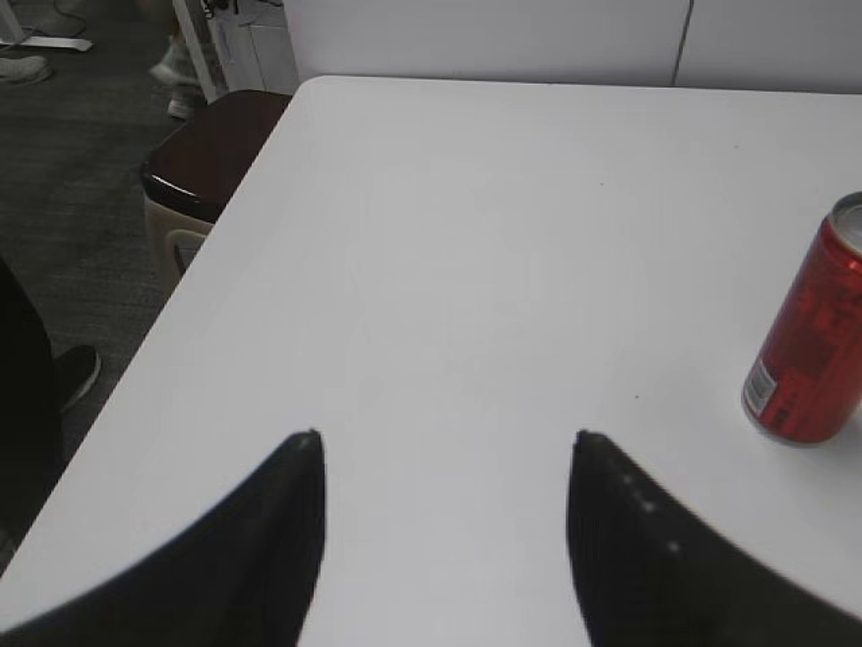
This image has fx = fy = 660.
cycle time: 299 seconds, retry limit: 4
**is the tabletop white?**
yes, it's white

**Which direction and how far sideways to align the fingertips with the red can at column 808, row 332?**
right: 0.174 m

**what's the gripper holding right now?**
it isn't holding anything; the jaws are open and empty.

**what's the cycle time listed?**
299 seconds

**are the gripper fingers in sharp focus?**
no, they're blurry

